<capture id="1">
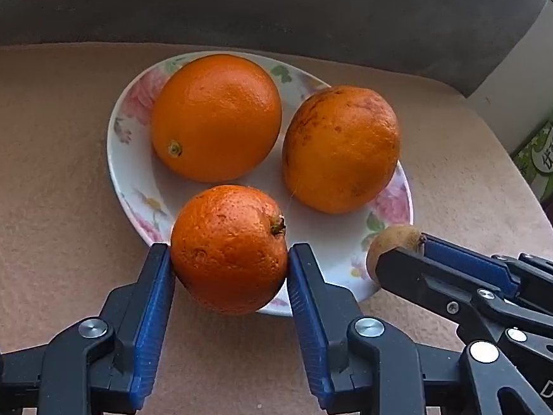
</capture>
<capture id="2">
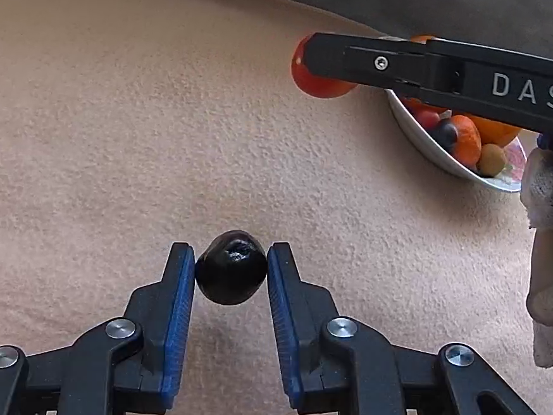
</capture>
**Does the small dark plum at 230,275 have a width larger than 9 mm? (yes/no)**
yes

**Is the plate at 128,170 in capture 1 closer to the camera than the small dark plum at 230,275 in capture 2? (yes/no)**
no

